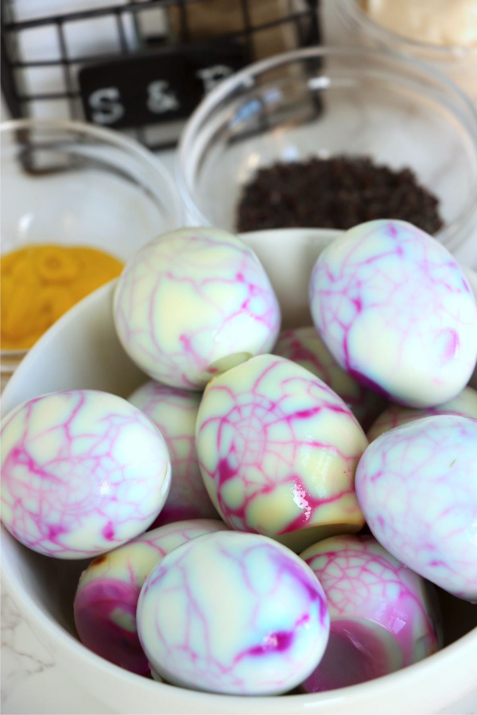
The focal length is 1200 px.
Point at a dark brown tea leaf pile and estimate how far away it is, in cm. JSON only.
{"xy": [334, 196], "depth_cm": 48.2}
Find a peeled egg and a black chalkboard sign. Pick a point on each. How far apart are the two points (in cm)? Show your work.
Peeled egg: at (233, 615), depth ≈ 29.4 cm
Black chalkboard sign: at (156, 83), depth ≈ 49.9 cm
Gap across the image ≈ 18.1 cm
Depth gap = 49.9 − 29.4 = 20.5 cm
Straight-line distance = √(gap across the image² + depth gap²) = √(18.1² + 20.5²) = 27.3 cm
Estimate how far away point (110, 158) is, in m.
0.493
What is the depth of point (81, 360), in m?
0.357
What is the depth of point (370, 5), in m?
0.504
